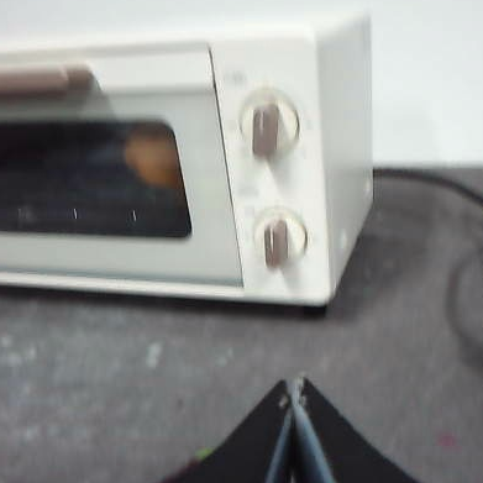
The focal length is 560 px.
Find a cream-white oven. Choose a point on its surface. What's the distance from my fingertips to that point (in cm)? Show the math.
Where the fingertips would meet: at (293, 393), depth ≈ 13.4 cm
Cream-white oven: at (192, 163), depth ≈ 36.1 cm
Forward = object depth - fingertip depth = 36.1 - 13.4 = 22.7 cm
Right of the fingertips ≈ -6.6 cm
Down from the fingertips ≈ -10.5 cm
Straight-line distance = √(forward² + right² + down²) = √(22.7² + (-6.6)² + (-10.5)²) = 25.9 cm
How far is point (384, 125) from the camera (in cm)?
71.7
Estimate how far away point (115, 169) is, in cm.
37.8
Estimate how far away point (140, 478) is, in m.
0.291
